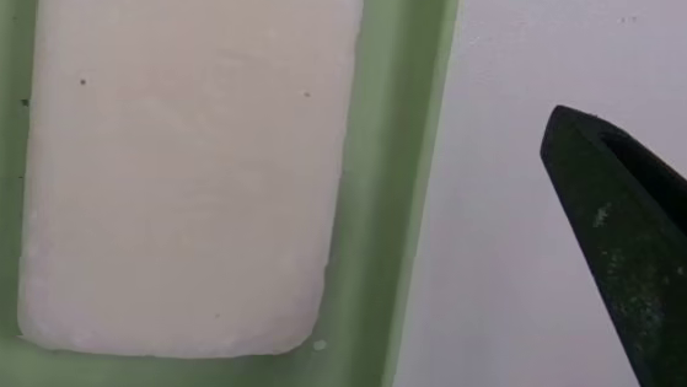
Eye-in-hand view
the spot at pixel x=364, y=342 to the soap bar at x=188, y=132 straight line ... 7.4 centimeters
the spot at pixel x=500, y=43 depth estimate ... 18.9 centimeters
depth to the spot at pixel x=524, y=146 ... 19.7 centimeters
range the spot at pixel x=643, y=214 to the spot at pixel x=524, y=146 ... 9.3 centimeters
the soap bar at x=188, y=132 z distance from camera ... 14.4 centimeters
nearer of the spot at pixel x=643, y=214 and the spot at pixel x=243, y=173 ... the spot at pixel x=643, y=214
